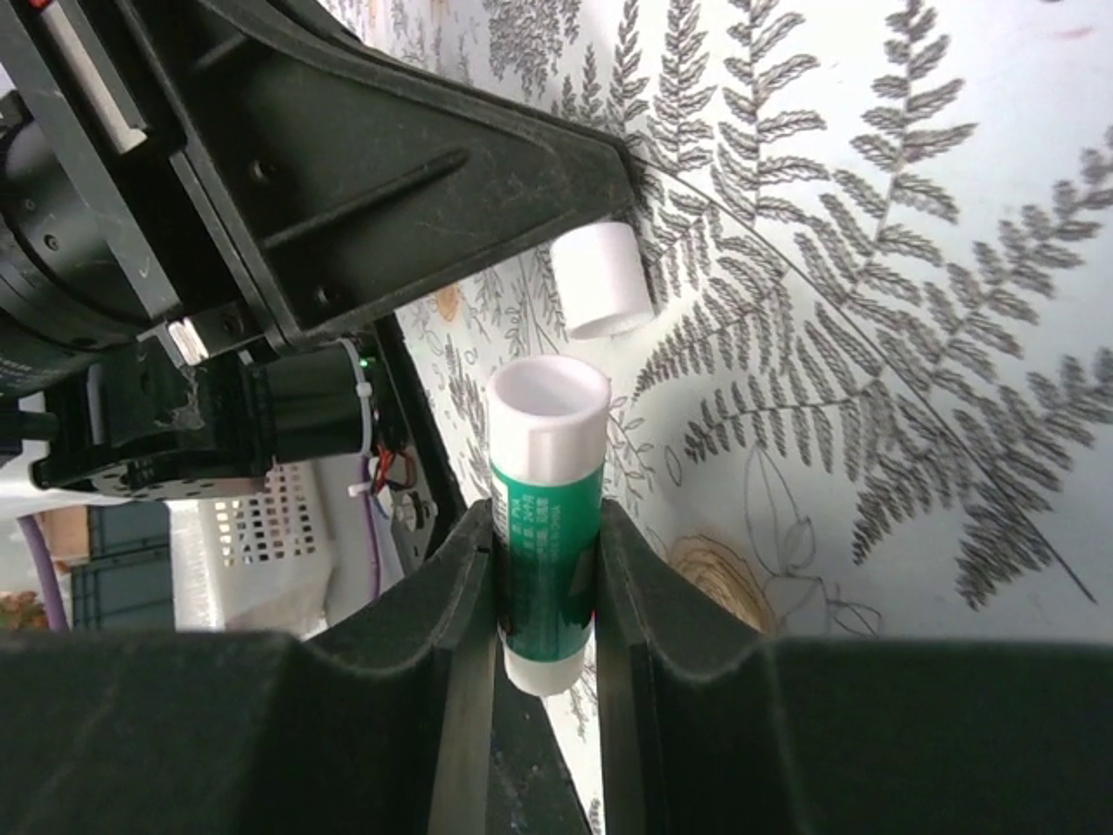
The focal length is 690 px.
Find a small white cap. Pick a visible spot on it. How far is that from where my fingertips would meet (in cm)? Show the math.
Where the fingertips would meet: at (550, 513), depth ≈ 14.9 cm
Small white cap: at (597, 279), depth ≈ 15.1 cm
Forward = object depth - fingertip depth = 15.1 - 14.9 = 0.2 cm
Right of the fingertips ≈ 1.0 cm
Down from the fingertips ≈ -5.1 cm
Straight-line distance = √(forward² + right² + down²) = √(0.2² + 1.0² + (-5.1)²) = 5.2 cm
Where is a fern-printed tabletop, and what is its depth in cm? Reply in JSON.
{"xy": [905, 261], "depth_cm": 10.0}
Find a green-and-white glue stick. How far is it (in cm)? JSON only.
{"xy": [548, 444], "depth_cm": 10.2}
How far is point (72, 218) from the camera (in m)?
0.156
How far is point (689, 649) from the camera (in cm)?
7.3
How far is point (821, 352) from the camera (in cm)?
11.5
